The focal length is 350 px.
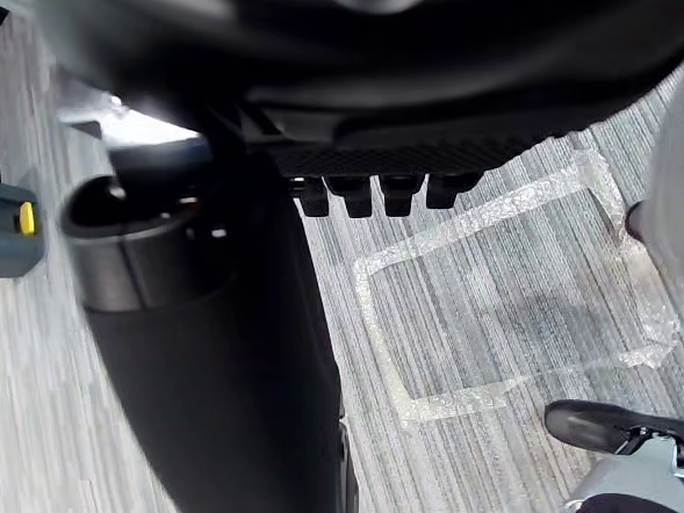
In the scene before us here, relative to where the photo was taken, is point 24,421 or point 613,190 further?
point 24,421

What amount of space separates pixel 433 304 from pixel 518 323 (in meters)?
0.141

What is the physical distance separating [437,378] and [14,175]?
72.98 inches

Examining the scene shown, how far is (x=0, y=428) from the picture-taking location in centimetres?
140.7

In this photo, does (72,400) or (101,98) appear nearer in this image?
(101,98)

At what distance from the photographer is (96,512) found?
3.432ft

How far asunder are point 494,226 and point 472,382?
0.887 ft

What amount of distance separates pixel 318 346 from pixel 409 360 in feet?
2.011

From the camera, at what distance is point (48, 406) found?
4.016 ft

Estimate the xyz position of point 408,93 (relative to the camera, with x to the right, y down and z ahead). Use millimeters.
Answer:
(10, -23, 49)

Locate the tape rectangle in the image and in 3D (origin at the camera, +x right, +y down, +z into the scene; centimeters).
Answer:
(494,294), at (25.9, 6.4, 57.3)

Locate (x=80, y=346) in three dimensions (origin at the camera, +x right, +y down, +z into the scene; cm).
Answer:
(-82.8, 28.7, 114.5)

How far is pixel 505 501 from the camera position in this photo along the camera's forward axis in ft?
1.811

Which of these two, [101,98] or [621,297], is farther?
[621,297]

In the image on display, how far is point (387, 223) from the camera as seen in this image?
2.193 feet

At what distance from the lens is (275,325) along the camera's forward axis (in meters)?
0.056

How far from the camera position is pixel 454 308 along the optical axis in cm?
60.1

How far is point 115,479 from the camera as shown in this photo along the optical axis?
1.011 m
